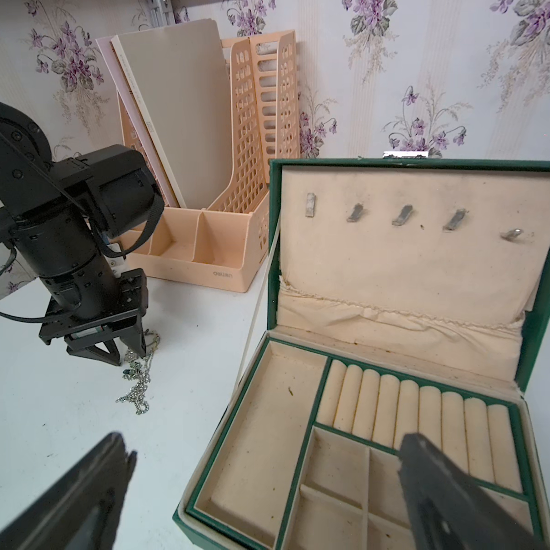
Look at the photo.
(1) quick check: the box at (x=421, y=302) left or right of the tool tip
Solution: right
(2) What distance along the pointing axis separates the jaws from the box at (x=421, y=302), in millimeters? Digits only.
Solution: 180
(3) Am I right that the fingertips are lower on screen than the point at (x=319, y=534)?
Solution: no
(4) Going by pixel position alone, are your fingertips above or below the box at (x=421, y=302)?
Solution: below
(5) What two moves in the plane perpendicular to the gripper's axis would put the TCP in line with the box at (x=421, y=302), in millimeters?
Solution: right: 148; down: 61
